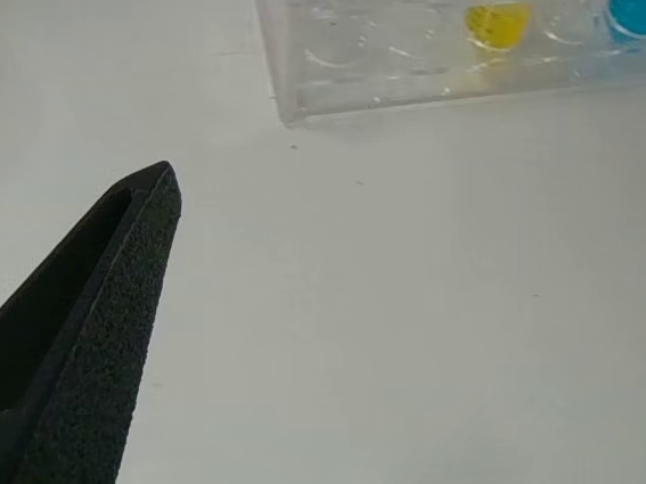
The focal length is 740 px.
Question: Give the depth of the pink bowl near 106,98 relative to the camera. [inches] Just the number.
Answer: Can't see any pink bowl

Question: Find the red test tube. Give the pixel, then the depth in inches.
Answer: Not in the image

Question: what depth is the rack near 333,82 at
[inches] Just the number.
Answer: 13.7

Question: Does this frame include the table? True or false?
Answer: True

